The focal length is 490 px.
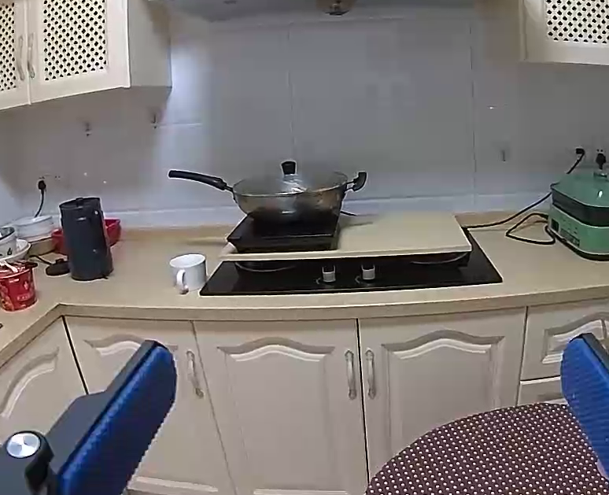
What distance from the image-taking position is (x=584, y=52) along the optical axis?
1073 millimetres

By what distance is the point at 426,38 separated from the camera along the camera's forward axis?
55.71 inches

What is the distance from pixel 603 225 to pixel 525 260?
0.772 ft

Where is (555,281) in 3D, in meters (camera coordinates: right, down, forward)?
(0.609, 0.093, 1.077)

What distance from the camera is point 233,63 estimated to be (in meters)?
1.512

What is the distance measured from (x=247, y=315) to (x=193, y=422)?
15.47 inches

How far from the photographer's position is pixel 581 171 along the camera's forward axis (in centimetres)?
144.9

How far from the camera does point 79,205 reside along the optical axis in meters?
1.319

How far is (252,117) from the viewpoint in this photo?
1.562 metres

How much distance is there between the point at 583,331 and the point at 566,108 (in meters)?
0.787

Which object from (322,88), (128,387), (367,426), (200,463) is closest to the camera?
(128,387)

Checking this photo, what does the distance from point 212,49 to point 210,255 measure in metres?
0.675

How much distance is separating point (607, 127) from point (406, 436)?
3.952 ft

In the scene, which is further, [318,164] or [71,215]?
[318,164]

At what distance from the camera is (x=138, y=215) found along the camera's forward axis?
1729mm

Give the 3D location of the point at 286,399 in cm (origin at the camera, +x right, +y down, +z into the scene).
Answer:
(-5.2, 38.8, 120.6)

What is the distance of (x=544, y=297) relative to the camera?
3.393 ft

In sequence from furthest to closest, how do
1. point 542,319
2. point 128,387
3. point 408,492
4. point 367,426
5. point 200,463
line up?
point 200,463
point 367,426
point 542,319
point 408,492
point 128,387

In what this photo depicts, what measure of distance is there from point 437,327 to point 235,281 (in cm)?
53.0

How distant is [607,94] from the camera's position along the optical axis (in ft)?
4.465

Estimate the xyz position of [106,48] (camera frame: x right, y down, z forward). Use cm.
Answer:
(-58.5, -55.1, 123.5)

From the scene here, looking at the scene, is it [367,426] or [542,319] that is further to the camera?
[367,426]

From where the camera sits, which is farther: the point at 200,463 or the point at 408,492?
the point at 200,463
